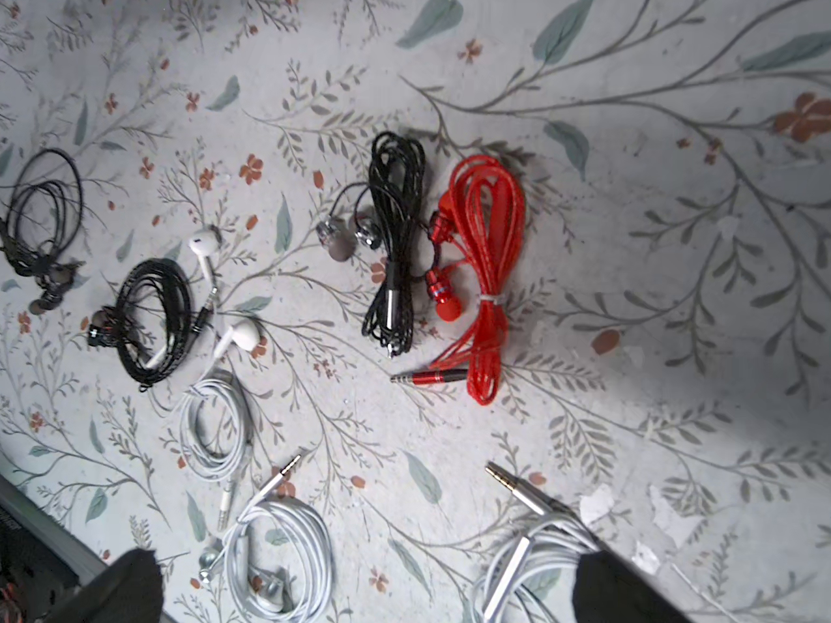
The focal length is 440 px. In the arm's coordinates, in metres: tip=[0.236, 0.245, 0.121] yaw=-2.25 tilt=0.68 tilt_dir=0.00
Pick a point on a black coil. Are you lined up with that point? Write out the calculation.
Black coil: pixel (396, 231)
Spot straight below the gripper: (489, 457)
Gap right in the image ≈ -0.039 m
Gap up in the image ≈ 0.097 m
Image right, in the arm's axes = (cos(yaw), sin(yaw)) = (cos(-2.25), sin(-2.25)) = (-0.628, -0.778)
Image up, in the arm's axes = (-sin(yaw), cos(yaw)) = (0.778, -0.628)
Move = gap right × image right + gap up × image up = -0.039 × (-0.628, -0.778) + 0.097 × (0.778, -0.628) = (0.100, -0.031) m
Target = tip + move = (0.236, 0.245) + (0.100, -0.031) = (0.336, 0.214) m
Distance to move = √(0.100² + (-0.031)²) = 0.105 m
Lined up (within 0.02 m)? 0.105 ≥ 0.02, so no
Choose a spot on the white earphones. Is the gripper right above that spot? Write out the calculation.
White earphones: pixel (284, 570)
Spot straight below the gripper: (489, 457)
Gap right in the image ≈ -0.114 m
Gap up in the image ≈ -0.072 m
Image right, in the arm's axes = (cos(yaw), sin(yaw)) = (cos(-2.25), sin(-2.25)) = (-0.628, -0.778)
Image up, in the arm's axes = (-sin(yaw), cos(yaw)) = (0.778, -0.628)
Move = gap right × image right + gap up × image up = -0.114 × (-0.628, -0.778) + (-0.072) × (0.778, -0.628) = (0.016, 0.134) m
Target = tip + move = (0.236, 0.245) + (0.016, 0.134) = (0.252, 0.379) m
Distance to move = √(0.016² + 0.134²) = 0.135 m
Lined up (within 0.02 m)? 0.135 ≥ 0.02, so no
